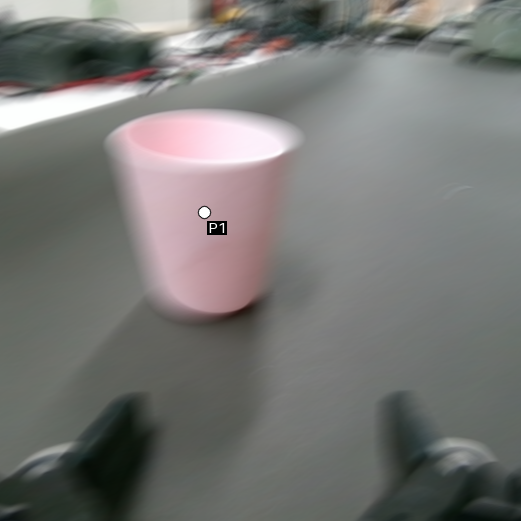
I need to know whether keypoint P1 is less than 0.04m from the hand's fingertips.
nope

